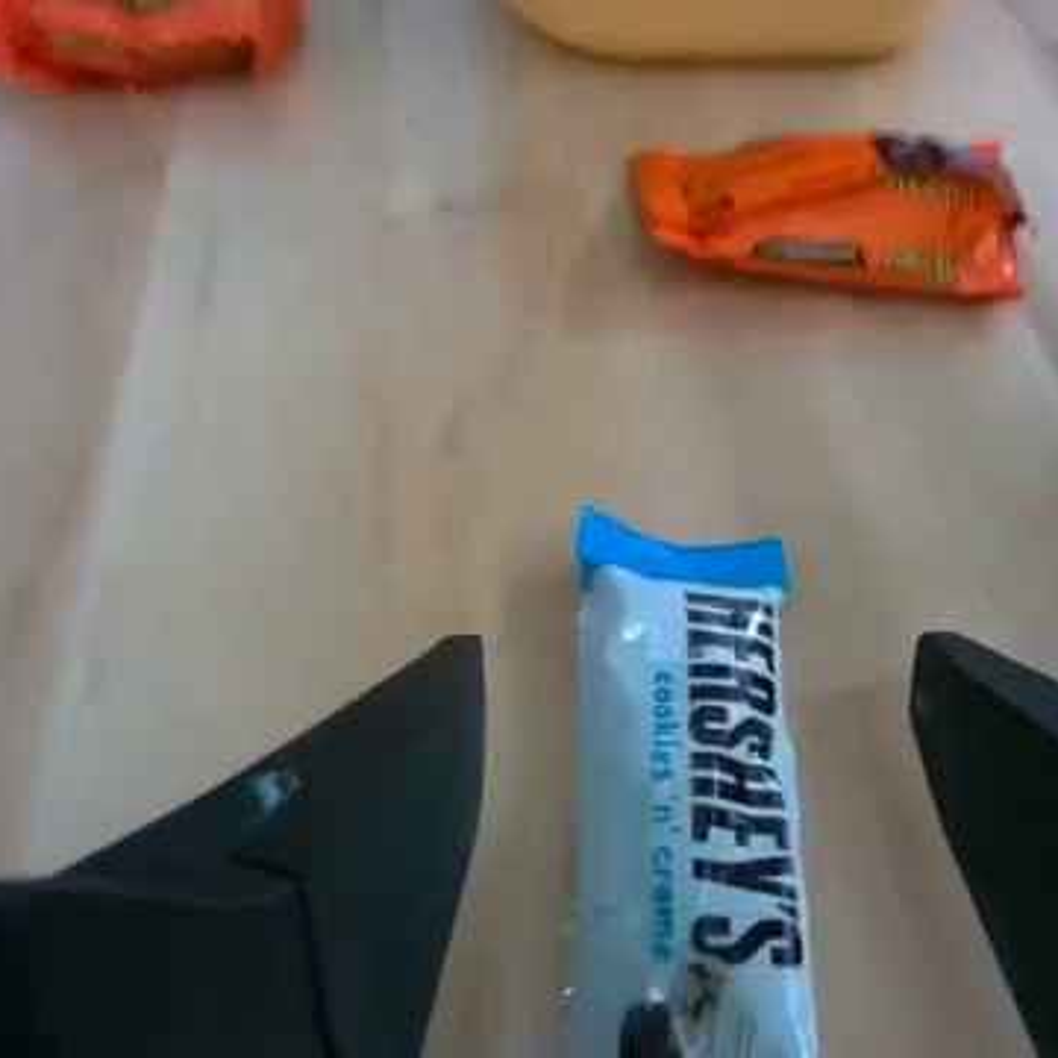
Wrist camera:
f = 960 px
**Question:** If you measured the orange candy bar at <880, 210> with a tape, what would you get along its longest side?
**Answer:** 7.9 centimetres

